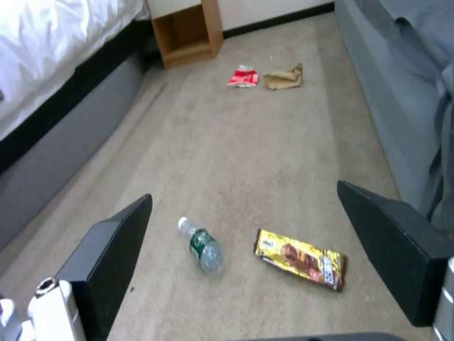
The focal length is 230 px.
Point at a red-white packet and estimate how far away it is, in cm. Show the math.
Pixel: (243, 77)
Endpoints: (232, 76), (258, 76)
Size in the image = 258 - 232 = 26 px
Physical size ≈ 14.2 cm
Depth = focal length * physical size / size in the image = 230 * 14.2 / 26 = 125.6 cm
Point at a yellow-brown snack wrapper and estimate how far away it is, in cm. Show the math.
Pixel: (301, 259)
Endpoints: (254, 246), (344, 273)
Size in the image = sqrt((344 - 254)^2 + (273 - 246)^2) = 94 px
Physical size ≈ 20.1 cm
Depth = focal length * physical size / size in the image = 230 * 20.1 / 94 = 49.2 cm
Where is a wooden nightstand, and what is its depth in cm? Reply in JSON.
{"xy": [188, 33], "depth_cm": 187.8}
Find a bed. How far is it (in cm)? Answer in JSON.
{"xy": [52, 66], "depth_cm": 92.8}
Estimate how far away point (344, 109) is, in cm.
86.7
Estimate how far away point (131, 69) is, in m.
1.54
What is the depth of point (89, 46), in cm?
110.9
